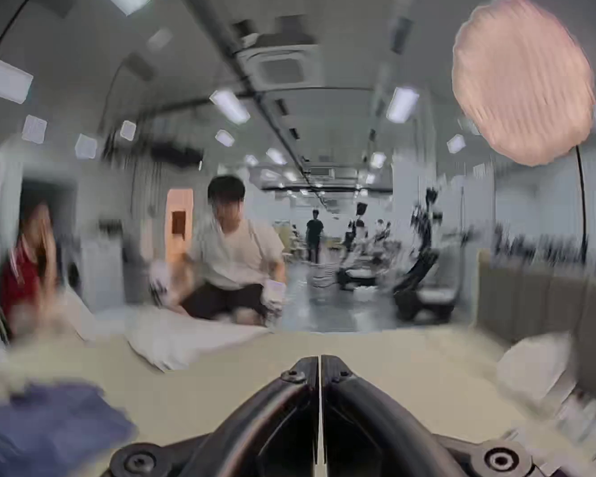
Prompt: Depth check: which is nearer the camera, the spot at (343, 304) or the spot at (172, 334)? Reply in plain English.
Response: Between the spot at (343, 304) and the spot at (172, 334), the one that comes first in depth is the spot at (172, 334).

Prompt: If I'm looking through this camera, how far away is the spot at (373, 276)? A rough figure will do. Reply in plain English.
Response: The spot at (373, 276) has a depth from the camera of 13 feet.

Prompt: Camera distance of the spot at (396, 260)? A rough figure will do. Reply in plain English.
Response: The distance between the lens and the spot at (396, 260) is 14 feet.

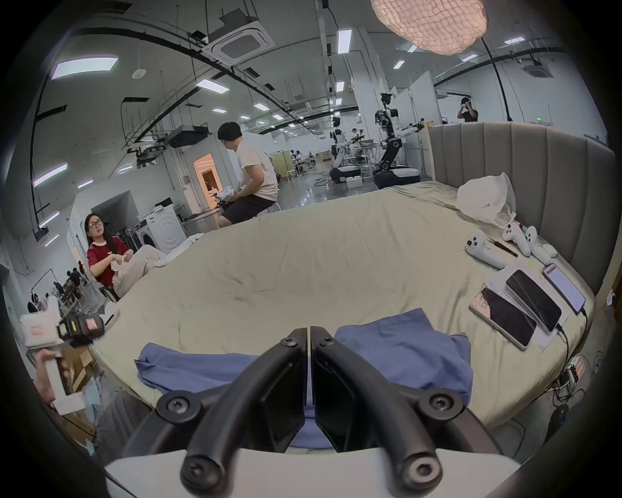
Prompt: Depth check: which is nearer the camera, the spot at (257, 303) or the spot at (173, 194)? Reply in plain English.
Response: Between the spot at (257, 303) and the spot at (173, 194), the one that comes first in depth is the spot at (257, 303).

Prompt: If I'm looking through this camera, how far away is the spot at (346, 187)? A rough figure will do. Reply in plain English.
Response: The spot at (346, 187) has a depth from the camera of 12 feet.

Prompt: Camera distance of the spot at (212, 246)? A rough figure will do. Reply in plain English.
Response: The distance between the lens and the spot at (212, 246) is 3 feet.

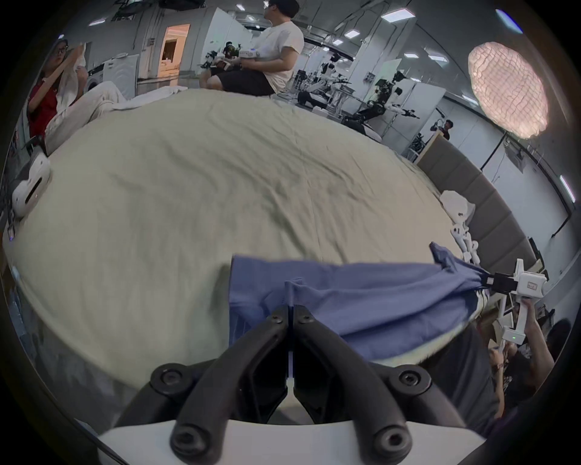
Prompt: Depth check: which is nearer the camera, the spot at (291, 155) or the spot at (388, 241)? Reply in plain English.
Response: Between the spot at (291, 155) and the spot at (388, 241), the one that comes first in depth is the spot at (388, 241).

Prompt: If I'm looking through this camera, how far away is the spot at (256, 186)? A rough figure will do. Reply in plain English.
Response: The spot at (256, 186) has a depth from the camera of 1 foot.

